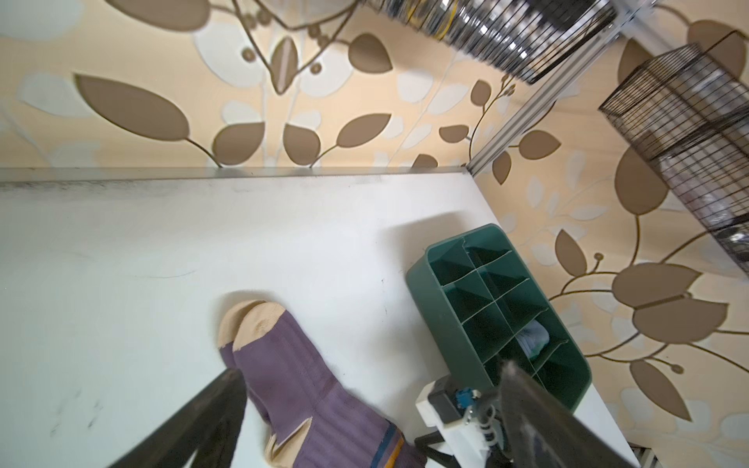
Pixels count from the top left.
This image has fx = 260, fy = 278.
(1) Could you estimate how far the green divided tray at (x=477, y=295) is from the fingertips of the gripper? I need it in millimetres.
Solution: 436
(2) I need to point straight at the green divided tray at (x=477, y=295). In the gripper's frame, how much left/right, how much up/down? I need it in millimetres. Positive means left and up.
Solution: -196, -223
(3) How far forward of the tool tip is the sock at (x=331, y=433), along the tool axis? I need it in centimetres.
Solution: 12.3
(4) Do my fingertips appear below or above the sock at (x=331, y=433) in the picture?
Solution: above
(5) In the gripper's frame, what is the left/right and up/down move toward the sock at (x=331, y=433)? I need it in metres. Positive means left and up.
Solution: +0.050, -0.262
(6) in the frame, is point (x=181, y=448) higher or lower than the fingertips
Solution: lower
